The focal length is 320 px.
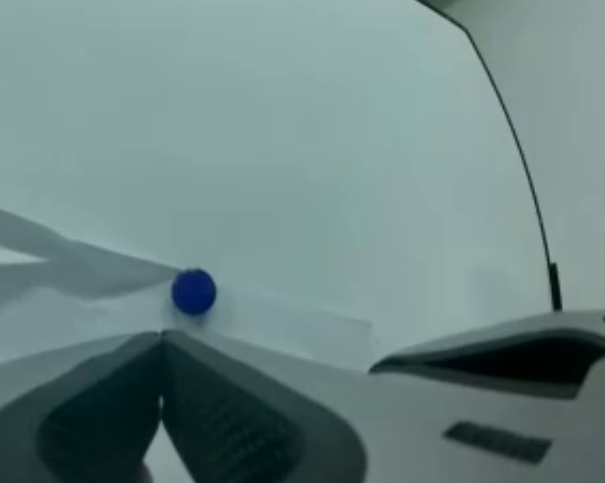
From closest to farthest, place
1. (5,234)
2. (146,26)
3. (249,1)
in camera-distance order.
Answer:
(5,234), (146,26), (249,1)

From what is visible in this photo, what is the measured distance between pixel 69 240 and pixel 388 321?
257 millimetres

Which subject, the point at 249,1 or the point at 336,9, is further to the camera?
the point at 336,9

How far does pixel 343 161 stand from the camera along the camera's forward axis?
0.980 ft

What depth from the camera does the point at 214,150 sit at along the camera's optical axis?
8.64 inches

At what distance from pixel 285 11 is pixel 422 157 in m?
0.222

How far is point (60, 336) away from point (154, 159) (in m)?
0.126

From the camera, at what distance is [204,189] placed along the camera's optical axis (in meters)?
0.209

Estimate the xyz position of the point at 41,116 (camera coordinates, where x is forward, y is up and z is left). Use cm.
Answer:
(14.4, 7.6, 15.6)

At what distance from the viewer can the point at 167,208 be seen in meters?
0.191

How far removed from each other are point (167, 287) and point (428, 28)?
0.620 metres

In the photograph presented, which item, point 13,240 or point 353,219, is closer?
point 13,240

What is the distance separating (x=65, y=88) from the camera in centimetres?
15.5

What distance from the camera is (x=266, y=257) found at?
231 mm

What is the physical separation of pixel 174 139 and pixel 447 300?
0.315m

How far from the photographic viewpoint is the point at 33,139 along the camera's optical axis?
13.9 cm

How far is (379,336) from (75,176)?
26.3 centimetres

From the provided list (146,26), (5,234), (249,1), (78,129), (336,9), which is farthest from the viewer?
(336,9)

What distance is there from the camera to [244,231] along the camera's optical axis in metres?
0.223

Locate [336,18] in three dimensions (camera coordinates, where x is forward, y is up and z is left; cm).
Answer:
(36.2, 26.7, -6.2)

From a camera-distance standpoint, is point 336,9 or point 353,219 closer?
point 353,219

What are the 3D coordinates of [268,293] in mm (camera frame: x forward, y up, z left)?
(227, -36, 22)

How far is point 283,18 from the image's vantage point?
302 millimetres
